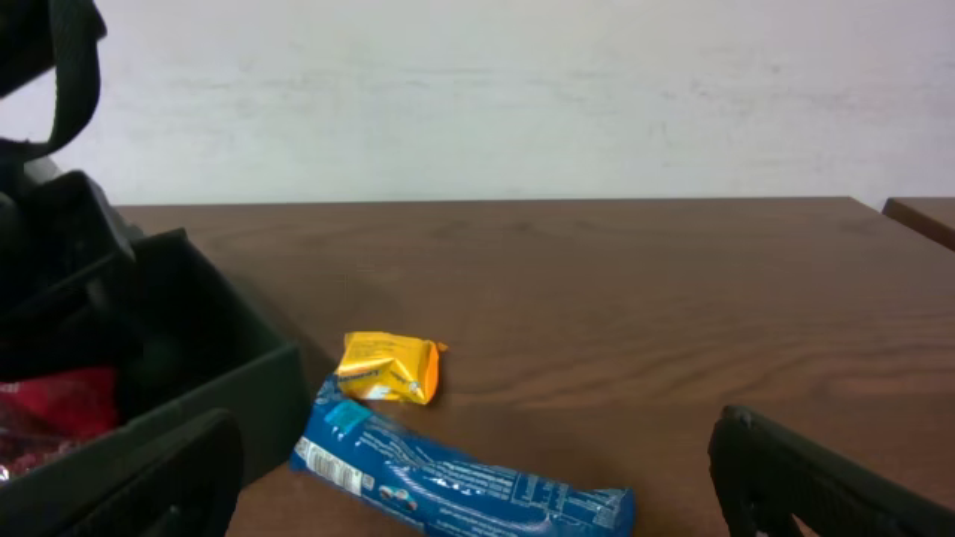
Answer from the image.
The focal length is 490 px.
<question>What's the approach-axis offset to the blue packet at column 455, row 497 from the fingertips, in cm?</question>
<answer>8.6 cm.</answer>
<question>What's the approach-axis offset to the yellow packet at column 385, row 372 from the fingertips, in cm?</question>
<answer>18.0 cm.</answer>
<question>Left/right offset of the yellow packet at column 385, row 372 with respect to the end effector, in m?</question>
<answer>About 0.057 m to the left, I think.</answer>
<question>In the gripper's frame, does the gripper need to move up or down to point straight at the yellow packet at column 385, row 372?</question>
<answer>It's down in the gripper's frame.</answer>
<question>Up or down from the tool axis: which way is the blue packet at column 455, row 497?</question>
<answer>It's down in the gripper's frame.</answer>
